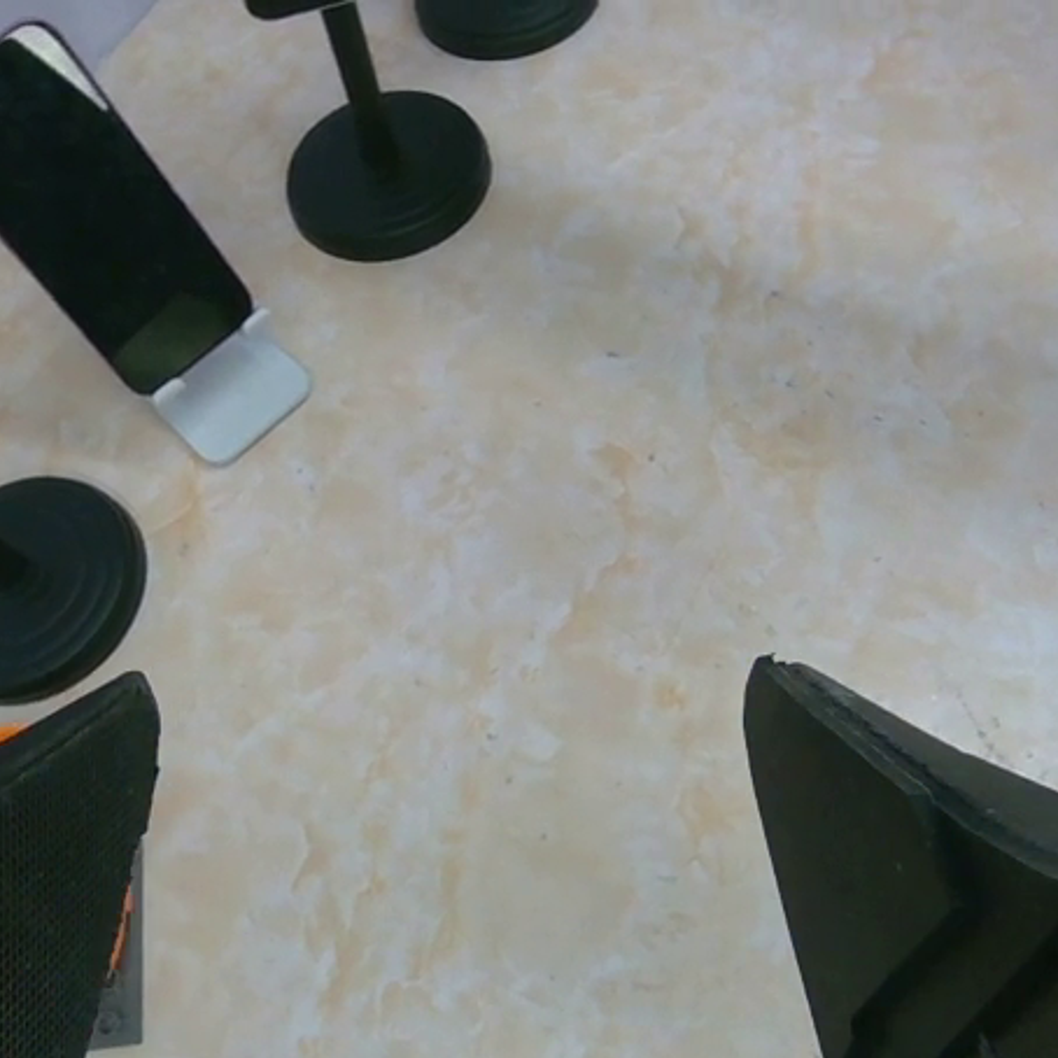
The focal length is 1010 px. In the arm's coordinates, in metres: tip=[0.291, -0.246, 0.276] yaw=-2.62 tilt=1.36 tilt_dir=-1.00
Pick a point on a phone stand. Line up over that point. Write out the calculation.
Phone stand: at (388, 164)
Where the gripper would land: (599, 931)
Error right in the picture: about -0.087 m
Error up in the picture: about 0.382 m
Picture right, in the arm's axes = (cos(yaw), sin(yaw)) = (cos(-2.62), sin(-2.62)) = (-0.867, -0.498)
Picture up, in the arm's axes = (-sin(yaw), cos(yaw)) = (0.498, -0.867)
Move = error right * picture right + error up * picture up = -0.087 * (-0.867, -0.498) + 0.382 * (0.498, -0.867) = (0.266, -0.288) m
Target = tip + move = (0.291, -0.246) + (0.266, -0.288) = (0.557, -0.534) m
Length of the move = sqrt(0.266^2 + (-0.288)^2) = 0.392 m
Lined up already (within 0.02 m)? 0.392 >= 0.02, so no
